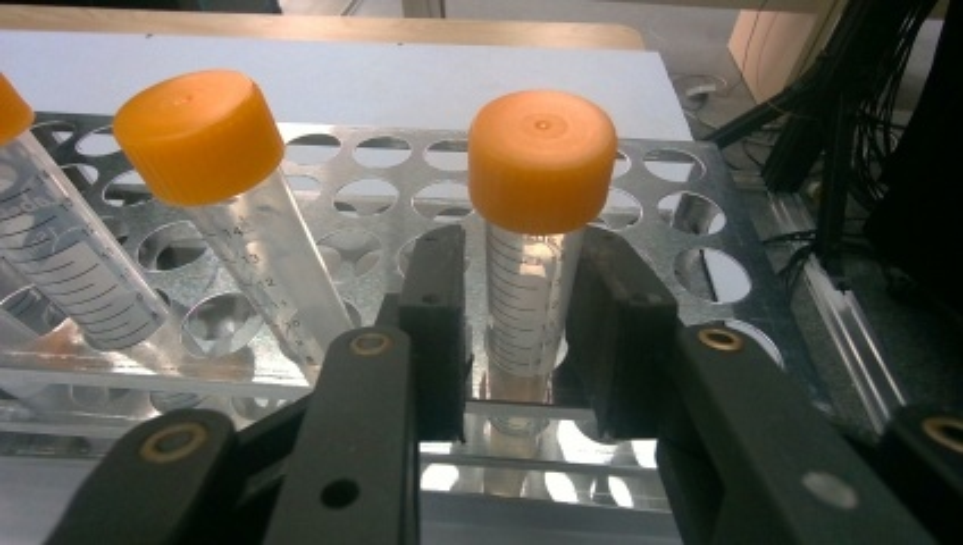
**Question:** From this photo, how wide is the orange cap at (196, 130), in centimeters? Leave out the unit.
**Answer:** 1.9

